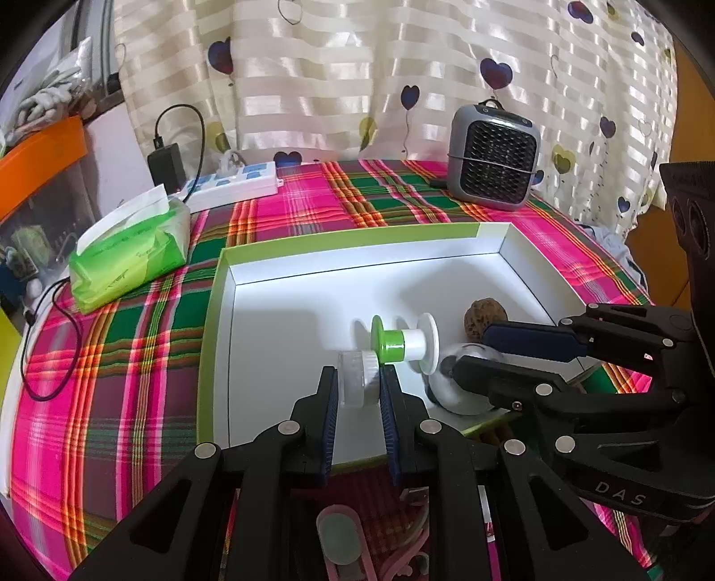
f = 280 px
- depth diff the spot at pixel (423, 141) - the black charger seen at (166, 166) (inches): 6.2
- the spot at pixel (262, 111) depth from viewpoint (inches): 12.2
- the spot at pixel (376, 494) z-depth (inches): 4.1
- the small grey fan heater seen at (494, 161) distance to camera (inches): 10.7
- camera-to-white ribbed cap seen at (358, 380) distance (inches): 4.5
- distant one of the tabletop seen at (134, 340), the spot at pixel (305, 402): tabletop seen at (134, 340)
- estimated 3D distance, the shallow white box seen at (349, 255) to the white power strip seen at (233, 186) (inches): 8.2
